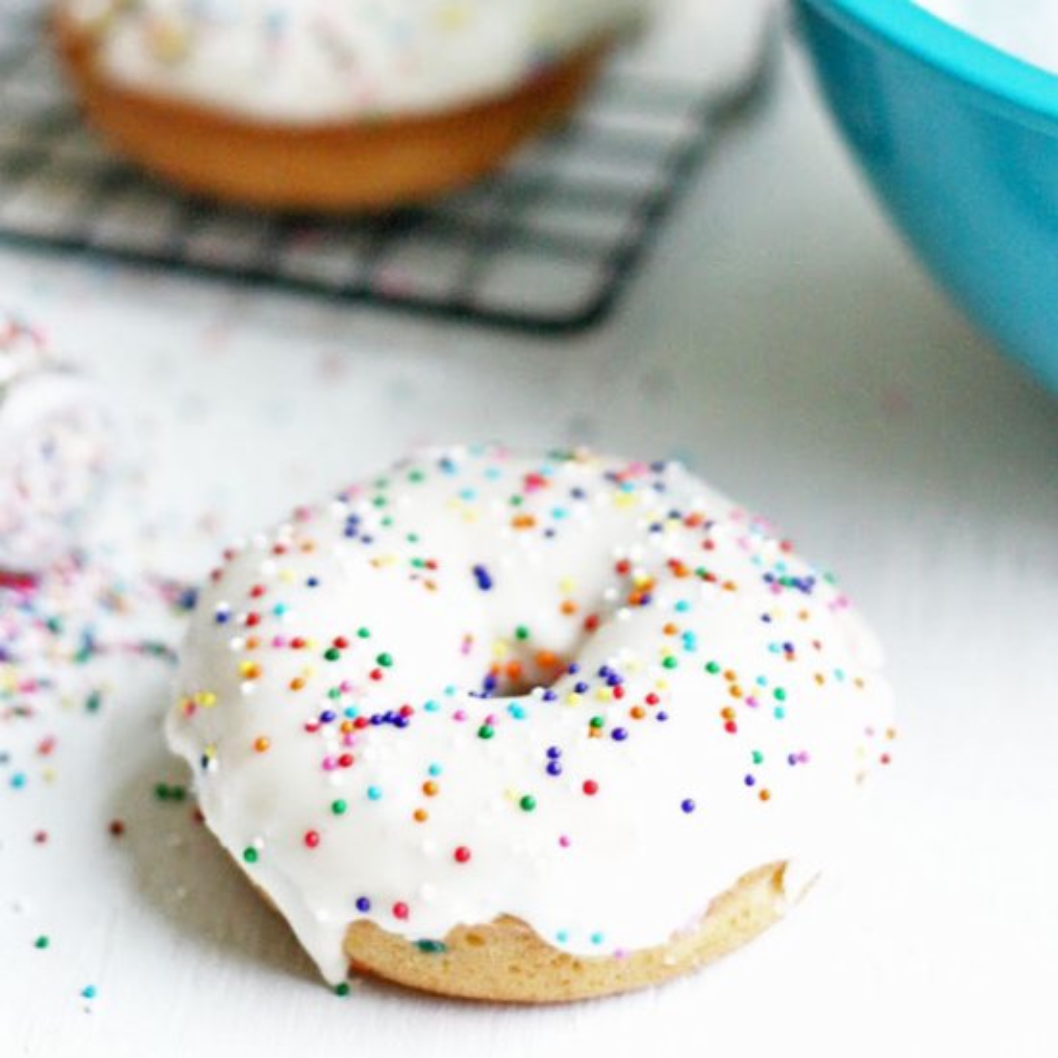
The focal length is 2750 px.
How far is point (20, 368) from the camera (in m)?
0.359
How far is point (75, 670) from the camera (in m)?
0.359
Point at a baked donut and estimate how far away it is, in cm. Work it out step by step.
Pixel: (526, 724)
Opposite edges: (168, 718), (889, 730)
Span in the image = sqrt((889 - 168)^2 + (730 - 718)^2) = 721 px
Actual span ≈ 8.2 cm
Depth = focal length * actual span / span in the image = 2750 * 8.2 / 721 = 31.3 cm
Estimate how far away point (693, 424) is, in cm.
40.6
